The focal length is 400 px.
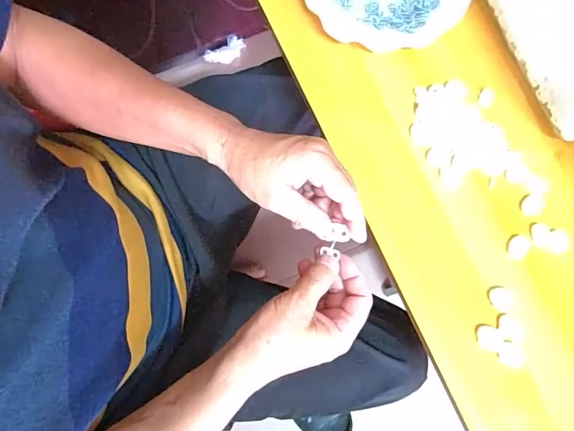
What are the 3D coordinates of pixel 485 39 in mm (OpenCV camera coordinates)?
(213, -189, 428)

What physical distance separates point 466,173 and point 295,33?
9.33 inches

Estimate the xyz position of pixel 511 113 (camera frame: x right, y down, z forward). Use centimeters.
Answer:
(23.7, -10.7, 42.2)

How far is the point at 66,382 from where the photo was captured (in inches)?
10.49

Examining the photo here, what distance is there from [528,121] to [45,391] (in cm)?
48.9

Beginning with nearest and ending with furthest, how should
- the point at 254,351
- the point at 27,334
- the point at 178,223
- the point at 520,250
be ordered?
the point at 27,334, the point at 254,351, the point at 520,250, the point at 178,223

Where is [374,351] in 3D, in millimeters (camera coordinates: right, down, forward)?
(97, 151, 441)

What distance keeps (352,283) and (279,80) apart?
0.970 feet

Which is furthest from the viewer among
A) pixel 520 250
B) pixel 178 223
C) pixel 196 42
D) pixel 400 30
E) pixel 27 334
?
pixel 196 42

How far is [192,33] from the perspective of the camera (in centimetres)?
88.9

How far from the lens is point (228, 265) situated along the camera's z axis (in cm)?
49.9

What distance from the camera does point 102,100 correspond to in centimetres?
35.0

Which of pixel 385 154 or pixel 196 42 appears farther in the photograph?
pixel 196 42

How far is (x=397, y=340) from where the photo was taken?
466mm

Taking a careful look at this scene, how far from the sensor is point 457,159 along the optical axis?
1.339 ft

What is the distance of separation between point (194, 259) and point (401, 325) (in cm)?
26.5

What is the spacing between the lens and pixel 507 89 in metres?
0.427

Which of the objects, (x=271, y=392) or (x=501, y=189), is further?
(x=271, y=392)

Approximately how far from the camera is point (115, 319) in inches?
12.69

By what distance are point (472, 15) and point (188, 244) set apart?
41.0cm

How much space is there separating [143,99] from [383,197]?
0.254 meters

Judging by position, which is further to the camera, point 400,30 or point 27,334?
point 400,30

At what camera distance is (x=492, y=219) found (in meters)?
0.396
